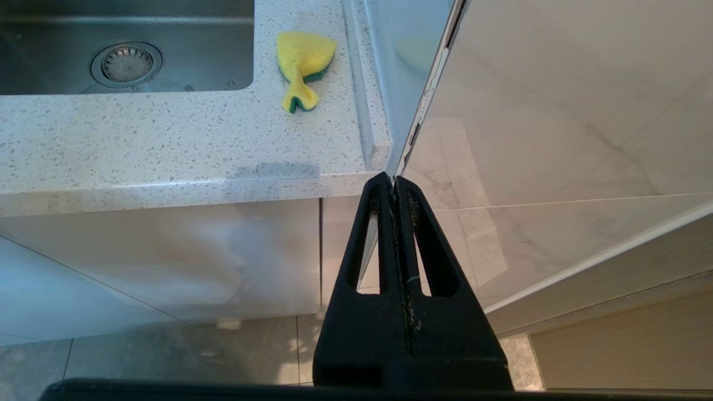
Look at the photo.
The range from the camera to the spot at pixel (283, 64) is 34.2 centimetres.
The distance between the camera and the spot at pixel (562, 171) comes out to 31.2 centimetres.
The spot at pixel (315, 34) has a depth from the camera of 38.3 centimetres.
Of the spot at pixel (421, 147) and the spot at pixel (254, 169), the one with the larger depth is the spot at pixel (254, 169).
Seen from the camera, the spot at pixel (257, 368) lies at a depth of 107.9 centimetres.
